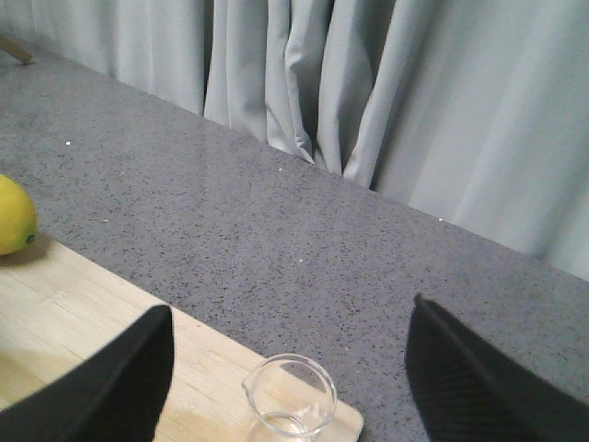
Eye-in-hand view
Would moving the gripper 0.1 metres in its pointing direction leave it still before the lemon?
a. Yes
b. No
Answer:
a
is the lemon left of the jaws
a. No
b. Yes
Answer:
b
